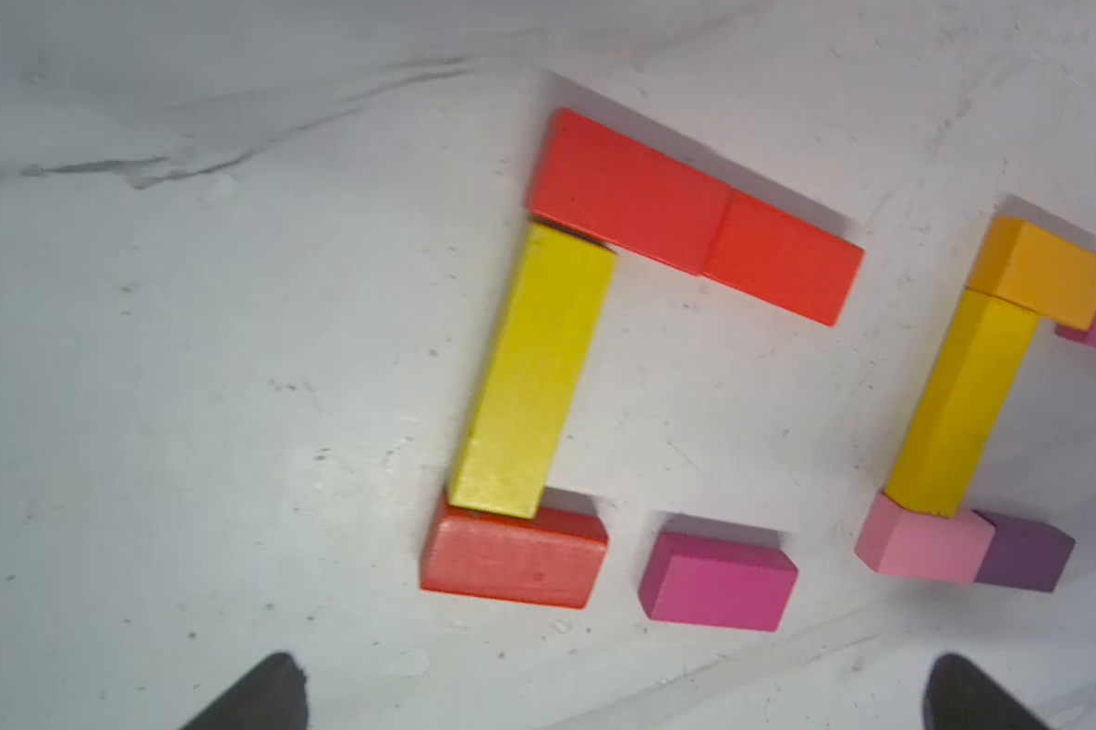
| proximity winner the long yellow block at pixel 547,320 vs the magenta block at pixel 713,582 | the long yellow block |
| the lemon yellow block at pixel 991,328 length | 9 cm |
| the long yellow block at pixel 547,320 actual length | 9 cm |
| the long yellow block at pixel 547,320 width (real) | 3 cm |
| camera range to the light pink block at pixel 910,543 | 27 cm |
